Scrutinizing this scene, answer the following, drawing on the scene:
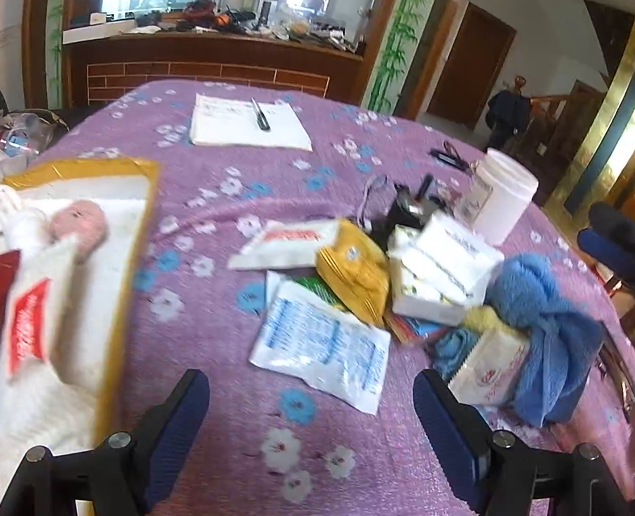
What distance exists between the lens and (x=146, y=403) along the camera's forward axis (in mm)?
153

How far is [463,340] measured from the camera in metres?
0.210

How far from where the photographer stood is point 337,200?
355 millimetres

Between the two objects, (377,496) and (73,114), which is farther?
(73,114)

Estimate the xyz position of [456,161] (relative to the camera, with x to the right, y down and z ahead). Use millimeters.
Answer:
(272, -194, 575)

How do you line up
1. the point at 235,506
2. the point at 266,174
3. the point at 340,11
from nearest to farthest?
the point at 235,506, the point at 266,174, the point at 340,11

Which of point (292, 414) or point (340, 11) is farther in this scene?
point (340, 11)

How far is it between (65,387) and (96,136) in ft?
1.250

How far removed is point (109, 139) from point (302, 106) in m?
0.360

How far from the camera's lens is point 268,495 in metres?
0.135

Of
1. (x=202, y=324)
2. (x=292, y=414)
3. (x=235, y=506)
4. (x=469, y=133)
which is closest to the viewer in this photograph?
(x=235, y=506)

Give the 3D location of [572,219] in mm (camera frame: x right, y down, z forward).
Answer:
(1836, -326, 1785)

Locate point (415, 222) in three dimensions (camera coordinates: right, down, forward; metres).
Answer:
(0.085, -0.032, 0.273)

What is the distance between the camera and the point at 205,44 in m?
0.910

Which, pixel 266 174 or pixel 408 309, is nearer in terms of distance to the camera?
pixel 408 309

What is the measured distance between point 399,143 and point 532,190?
29.7 cm

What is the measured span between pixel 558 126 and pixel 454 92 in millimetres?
1711

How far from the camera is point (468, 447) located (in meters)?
0.065

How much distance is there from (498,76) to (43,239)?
17.902 ft

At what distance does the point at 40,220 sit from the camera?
0.592 ft

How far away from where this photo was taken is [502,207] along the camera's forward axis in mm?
353

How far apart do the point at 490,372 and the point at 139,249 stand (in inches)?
9.88

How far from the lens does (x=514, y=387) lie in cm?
18.8
